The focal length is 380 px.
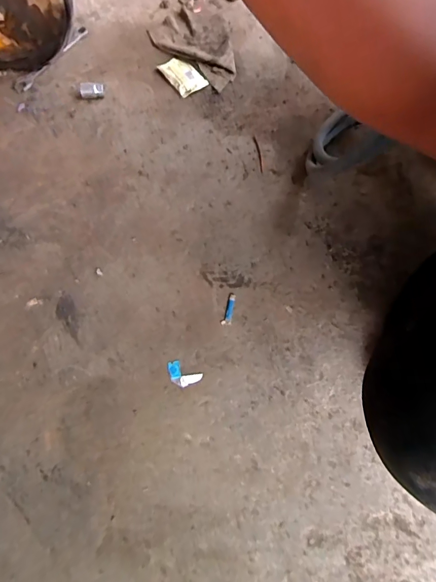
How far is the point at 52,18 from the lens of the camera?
59.9cm

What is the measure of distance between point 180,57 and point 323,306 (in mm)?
537

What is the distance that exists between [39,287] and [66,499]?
277mm

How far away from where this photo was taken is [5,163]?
0.623 metres

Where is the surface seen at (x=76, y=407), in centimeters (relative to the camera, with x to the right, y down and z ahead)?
(-17.6, 14.5, 47.9)

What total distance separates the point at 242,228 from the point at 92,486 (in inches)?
15.69

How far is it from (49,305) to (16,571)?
1.001 ft

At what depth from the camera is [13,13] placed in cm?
60.2

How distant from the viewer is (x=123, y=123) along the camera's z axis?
2.170 ft

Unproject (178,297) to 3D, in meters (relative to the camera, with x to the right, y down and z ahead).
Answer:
(-0.055, 0.010, 0.537)

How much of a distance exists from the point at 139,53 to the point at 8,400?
64.6 cm

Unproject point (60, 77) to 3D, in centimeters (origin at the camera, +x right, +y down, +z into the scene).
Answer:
(-28.8, -38.9, 70.2)

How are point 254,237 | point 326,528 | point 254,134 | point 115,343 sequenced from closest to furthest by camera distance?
1. point 326,528
2. point 115,343
3. point 254,237
4. point 254,134

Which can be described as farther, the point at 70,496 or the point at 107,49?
the point at 107,49

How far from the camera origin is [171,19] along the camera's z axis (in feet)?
2.505

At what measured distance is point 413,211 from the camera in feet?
2.027

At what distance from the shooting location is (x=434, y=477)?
144 mm

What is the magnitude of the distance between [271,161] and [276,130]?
2.82 inches

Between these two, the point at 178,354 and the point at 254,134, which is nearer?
the point at 178,354

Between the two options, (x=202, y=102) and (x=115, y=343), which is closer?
(x=115, y=343)

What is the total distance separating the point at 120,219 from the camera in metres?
0.587

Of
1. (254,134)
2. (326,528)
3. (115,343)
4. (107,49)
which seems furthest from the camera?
(107,49)

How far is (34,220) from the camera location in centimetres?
58.8
